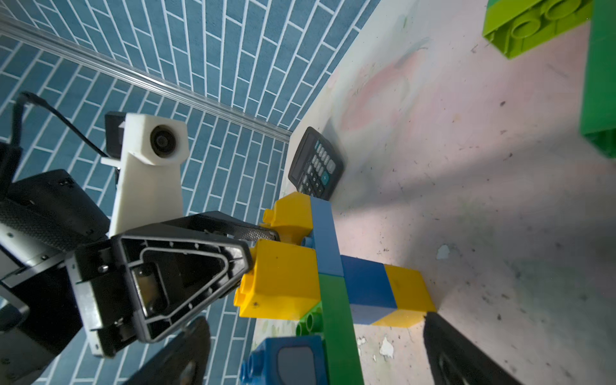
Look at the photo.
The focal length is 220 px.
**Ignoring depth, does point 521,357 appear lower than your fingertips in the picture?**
Yes.

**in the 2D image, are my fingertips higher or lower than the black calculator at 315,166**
Lower.

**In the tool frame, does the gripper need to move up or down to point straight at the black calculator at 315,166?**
Down.

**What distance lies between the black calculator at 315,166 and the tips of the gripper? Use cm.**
Approx. 33 centimetres.

